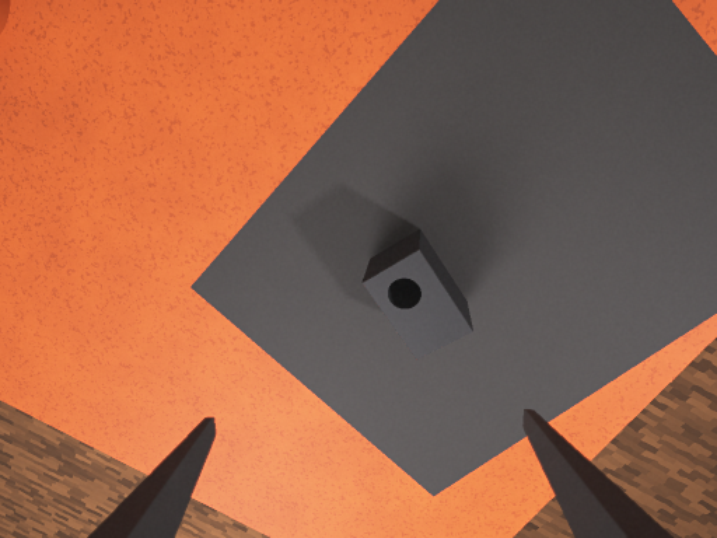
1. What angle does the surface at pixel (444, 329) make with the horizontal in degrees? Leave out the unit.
0
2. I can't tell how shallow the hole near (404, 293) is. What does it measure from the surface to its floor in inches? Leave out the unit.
1.5
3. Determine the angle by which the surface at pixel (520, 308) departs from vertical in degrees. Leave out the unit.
90
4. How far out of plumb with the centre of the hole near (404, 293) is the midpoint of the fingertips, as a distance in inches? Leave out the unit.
1.3
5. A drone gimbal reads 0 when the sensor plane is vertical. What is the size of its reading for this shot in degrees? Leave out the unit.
68
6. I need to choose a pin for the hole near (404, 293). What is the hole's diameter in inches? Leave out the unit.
0.8
